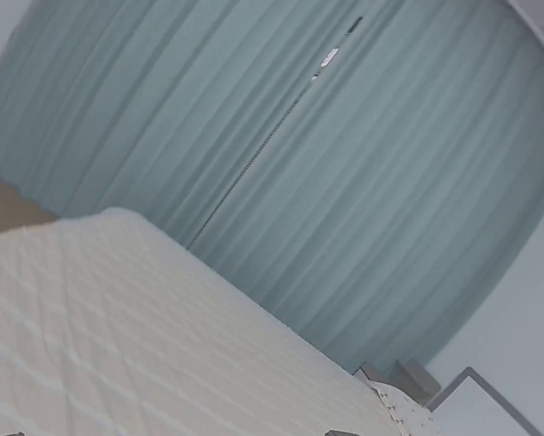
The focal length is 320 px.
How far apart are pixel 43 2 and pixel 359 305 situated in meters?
2.585

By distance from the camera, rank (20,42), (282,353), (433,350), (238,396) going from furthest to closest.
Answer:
1. (433,350)
2. (20,42)
3. (282,353)
4. (238,396)

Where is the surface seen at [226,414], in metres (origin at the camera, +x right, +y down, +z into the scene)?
(-0.069, 0.368, 0.541)

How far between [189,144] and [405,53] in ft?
4.233

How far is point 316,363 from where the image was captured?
4.331ft

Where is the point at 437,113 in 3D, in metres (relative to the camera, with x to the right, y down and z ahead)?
(0.938, -0.595, 1.817)

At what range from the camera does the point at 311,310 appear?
1838 millimetres

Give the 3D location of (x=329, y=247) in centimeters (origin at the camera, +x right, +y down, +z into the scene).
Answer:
(31.2, 15.5, 181.0)

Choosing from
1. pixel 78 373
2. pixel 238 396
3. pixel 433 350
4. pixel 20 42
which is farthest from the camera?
pixel 433 350

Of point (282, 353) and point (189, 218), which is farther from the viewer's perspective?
point (189, 218)

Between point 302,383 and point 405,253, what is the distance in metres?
1.144

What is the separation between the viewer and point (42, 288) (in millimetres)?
457

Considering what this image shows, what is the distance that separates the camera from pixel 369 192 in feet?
5.913

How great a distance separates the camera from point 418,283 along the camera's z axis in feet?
6.245

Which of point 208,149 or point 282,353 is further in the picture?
point 208,149

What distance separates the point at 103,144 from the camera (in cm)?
160.6

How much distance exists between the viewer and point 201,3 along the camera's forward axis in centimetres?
161.3

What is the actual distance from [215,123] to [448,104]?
1.312 meters

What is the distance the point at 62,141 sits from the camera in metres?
1.573

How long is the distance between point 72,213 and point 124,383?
1.518 m

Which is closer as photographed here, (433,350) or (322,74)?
(322,74)

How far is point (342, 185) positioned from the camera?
178.3 centimetres

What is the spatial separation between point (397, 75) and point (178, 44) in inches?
46.03
